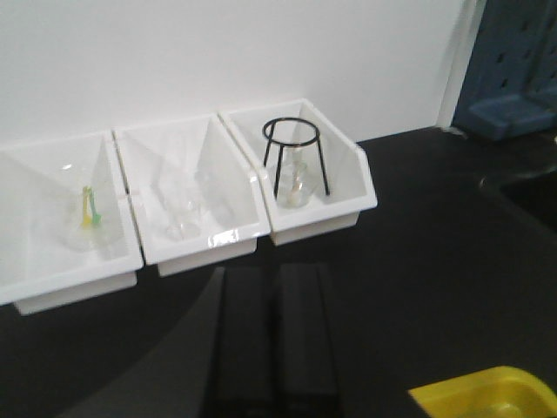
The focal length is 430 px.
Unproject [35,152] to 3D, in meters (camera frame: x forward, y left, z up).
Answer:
(0.605, 0.327, 0.054)

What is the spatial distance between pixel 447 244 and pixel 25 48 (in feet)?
2.03

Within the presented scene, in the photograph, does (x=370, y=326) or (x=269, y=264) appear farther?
(x=269, y=264)

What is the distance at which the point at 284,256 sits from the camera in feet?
1.93

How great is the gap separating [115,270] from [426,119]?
0.68 metres

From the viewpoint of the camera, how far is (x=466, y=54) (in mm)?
803

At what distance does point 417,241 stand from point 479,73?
0.41 m

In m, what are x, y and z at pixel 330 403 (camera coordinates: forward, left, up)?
(0.070, -0.010, -0.035)

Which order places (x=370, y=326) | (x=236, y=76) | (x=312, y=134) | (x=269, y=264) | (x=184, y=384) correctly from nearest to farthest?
(x=184, y=384) → (x=370, y=326) → (x=269, y=264) → (x=312, y=134) → (x=236, y=76)

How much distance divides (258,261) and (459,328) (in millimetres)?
257

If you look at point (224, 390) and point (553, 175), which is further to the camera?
point (553, 175)

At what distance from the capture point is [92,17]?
54.5cm

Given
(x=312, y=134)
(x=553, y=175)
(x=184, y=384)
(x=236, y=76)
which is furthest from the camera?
(x=553, y=175)

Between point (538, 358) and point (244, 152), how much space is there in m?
0.42

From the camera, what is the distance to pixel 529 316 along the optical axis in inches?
20.35

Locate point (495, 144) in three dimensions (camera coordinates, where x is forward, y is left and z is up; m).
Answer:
(0.834, -0.439, 0.091)

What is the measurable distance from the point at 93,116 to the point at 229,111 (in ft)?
0.67

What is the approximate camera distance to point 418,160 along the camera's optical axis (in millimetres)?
789

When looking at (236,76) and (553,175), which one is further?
(553,175)

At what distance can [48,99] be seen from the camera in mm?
581

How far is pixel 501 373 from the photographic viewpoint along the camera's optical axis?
0.42 metres

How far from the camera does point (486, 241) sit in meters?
0.62

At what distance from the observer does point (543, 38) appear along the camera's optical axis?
2.729 feet
